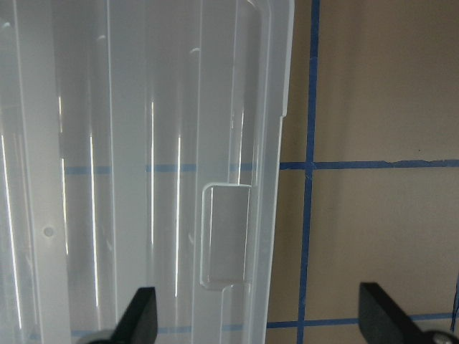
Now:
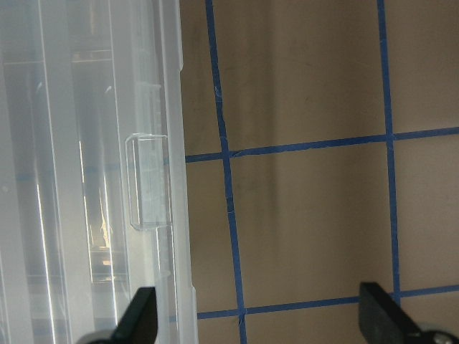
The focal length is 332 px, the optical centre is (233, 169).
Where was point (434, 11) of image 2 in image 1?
[374, 30]
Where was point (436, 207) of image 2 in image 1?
[350, 241]
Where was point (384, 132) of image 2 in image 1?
[303, 160]
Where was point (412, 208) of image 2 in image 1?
[324, 240]
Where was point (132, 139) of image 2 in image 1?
moved
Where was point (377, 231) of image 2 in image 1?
[286, 261]
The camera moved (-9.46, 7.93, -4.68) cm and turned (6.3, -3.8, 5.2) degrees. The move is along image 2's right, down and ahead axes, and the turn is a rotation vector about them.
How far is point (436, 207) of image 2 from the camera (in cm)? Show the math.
Same point in image 1: (350, 241)
Lens distortion: small
With the camera's turn undone = (350, 241) rotated by (-6.3, 3.8, -5.2) degrees = (387, 270)
Parallax in y = 270 - 207 = 63 px
Pixels from centre = 270 - 169 = 101 px
Depth = (focal length * move down - pixels from centre * move ahead) / parallax = (332 * 7.93 - 101 * (-4.68)) / 63 = (2632.76 - (-472.68)) / 63 = 3105.44 / 63 = 49.3 cm
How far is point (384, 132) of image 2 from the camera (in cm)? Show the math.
Same point in image 1: (303, 160)
Lens distortion: small
With the camera's turn undone = (303, 160) rotated by (-6.3, 3.8, -5.2) degrees = (327, 189)
Parallax in x = 327 - 384 = -57 px
Pixels from centre = 327 - 233 = 94 px
Depth = (focal length * move right - pixels from centre * move ahead) / parallax = (332 * (-9.46) - 94 * (-4.68)) / (-57) = (-3140.72 - (-439.92)) / (-57) = -2700.8 / (-57) = 47.4 cm
